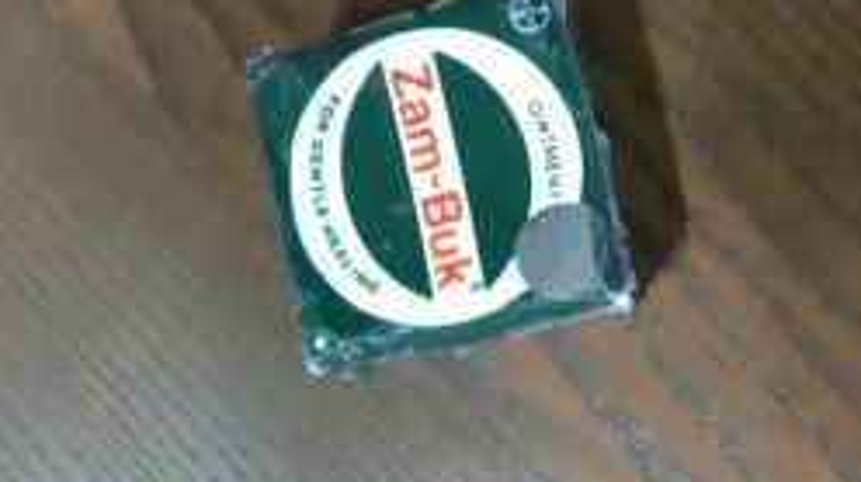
How wide does the green packet measure? 2.5 in
